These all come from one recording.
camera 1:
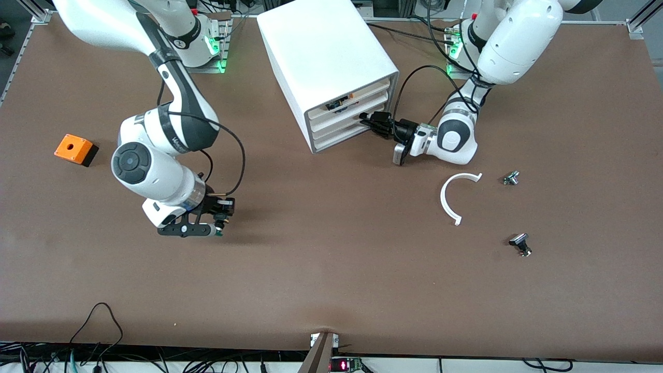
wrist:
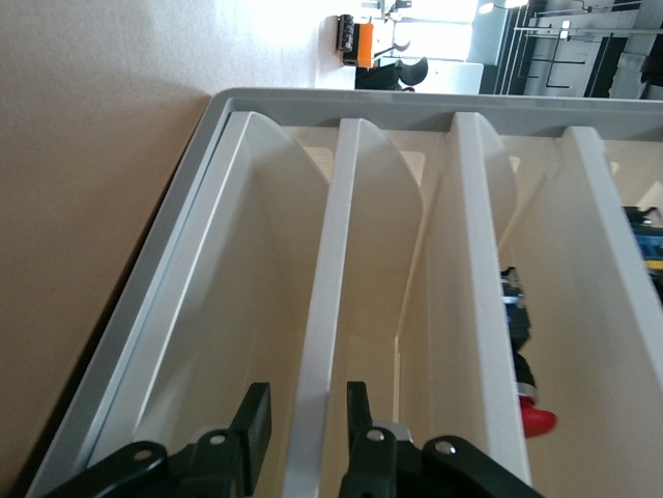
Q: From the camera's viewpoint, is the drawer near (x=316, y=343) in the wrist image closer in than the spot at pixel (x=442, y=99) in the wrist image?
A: Yes.
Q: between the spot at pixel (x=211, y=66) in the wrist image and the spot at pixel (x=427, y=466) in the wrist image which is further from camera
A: The spot at pixel (x=211, y=66) in the wrist image.
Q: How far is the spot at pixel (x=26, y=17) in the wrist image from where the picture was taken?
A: 11.7 cm.
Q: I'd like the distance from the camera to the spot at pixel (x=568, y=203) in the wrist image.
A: 21.9 cm.
